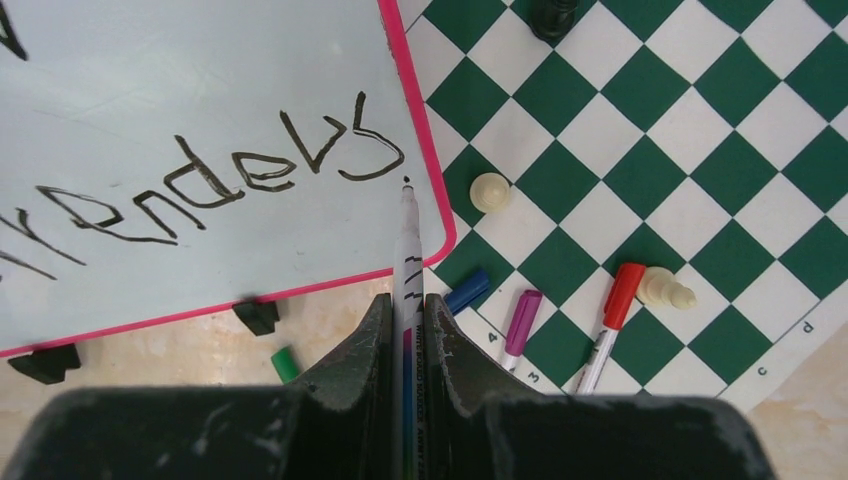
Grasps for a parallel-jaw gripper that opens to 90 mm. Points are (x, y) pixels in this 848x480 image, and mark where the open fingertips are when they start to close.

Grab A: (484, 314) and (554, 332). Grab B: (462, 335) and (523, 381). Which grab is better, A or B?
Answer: A

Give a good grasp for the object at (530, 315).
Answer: [[492, 314], [546, 332]]

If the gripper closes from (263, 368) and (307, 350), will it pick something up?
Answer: Yes

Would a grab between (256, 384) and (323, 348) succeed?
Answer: Yes

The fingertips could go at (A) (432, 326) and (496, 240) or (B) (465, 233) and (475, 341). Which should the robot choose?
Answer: A

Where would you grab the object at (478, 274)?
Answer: [[426, 319], [516, 255]]

